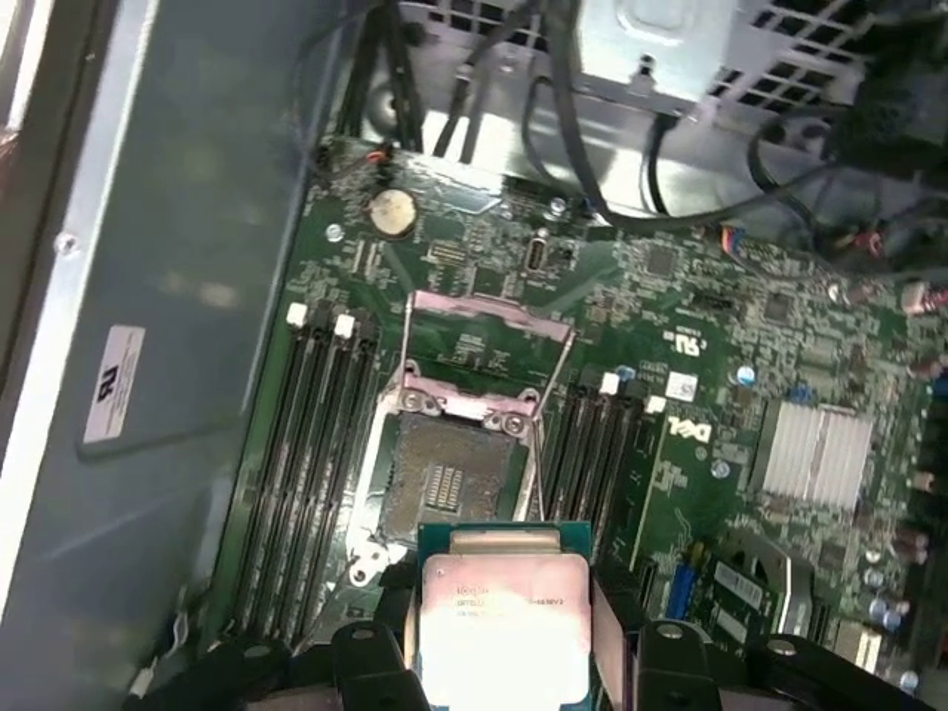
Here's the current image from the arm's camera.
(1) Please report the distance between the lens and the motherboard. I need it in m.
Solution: Its depth is about 0.266 metres.
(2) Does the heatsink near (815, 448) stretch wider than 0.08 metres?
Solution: no
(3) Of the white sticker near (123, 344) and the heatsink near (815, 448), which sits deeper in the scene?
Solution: I'd go with the heatsink.
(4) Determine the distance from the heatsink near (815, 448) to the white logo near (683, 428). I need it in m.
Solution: My estimate is 0.058 metres.
